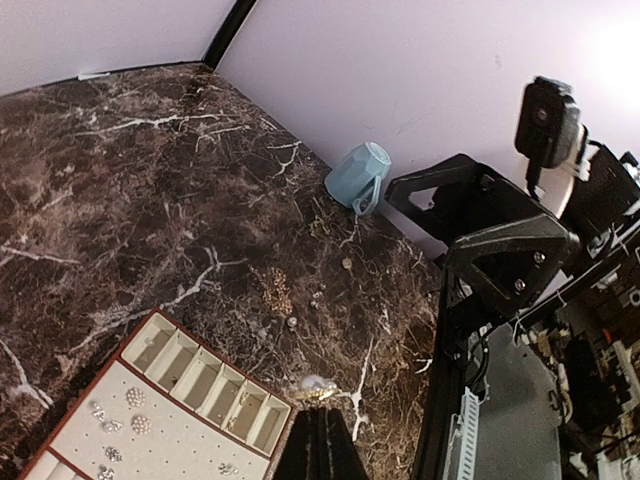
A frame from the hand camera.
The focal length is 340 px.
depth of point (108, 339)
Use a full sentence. The distance from the camera to point (108, 339) is 24.7cm.
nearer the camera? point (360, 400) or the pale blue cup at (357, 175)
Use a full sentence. In this photo, of point (360, 400) and the pale blue cup at (357, 175), the one closer to the camera is point (360, 400).
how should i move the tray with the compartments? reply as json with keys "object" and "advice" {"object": "compartment tray", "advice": "keep it level and move it slowly so the small pieces don't spill"}
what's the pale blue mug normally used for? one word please drinking
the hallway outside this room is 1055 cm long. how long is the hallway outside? the hallway outside is 1055 cm long.
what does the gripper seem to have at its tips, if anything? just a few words a small shiny gold and clear piece
